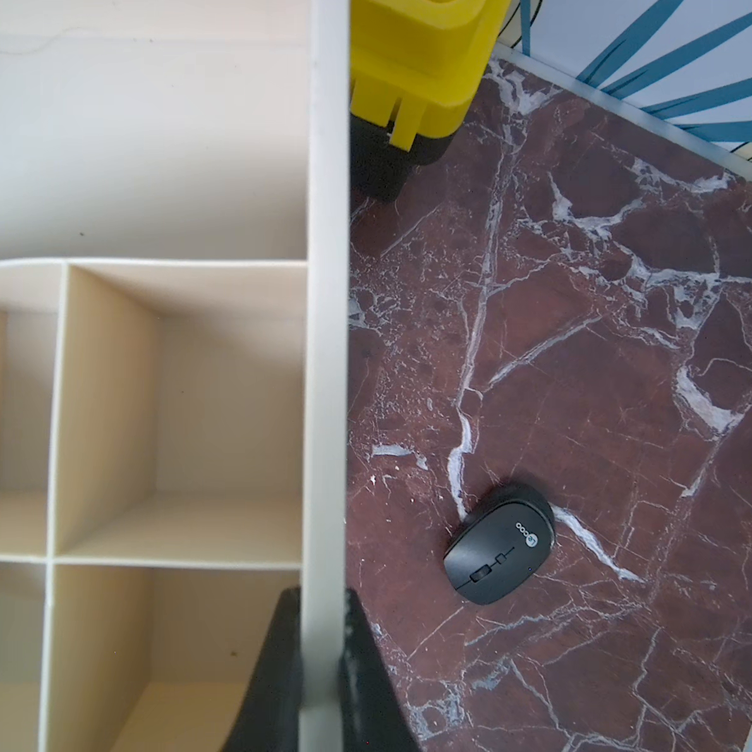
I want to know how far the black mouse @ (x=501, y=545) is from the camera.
The depth is 33.4 cm.

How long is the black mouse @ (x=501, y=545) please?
It's 10.2 cm long.

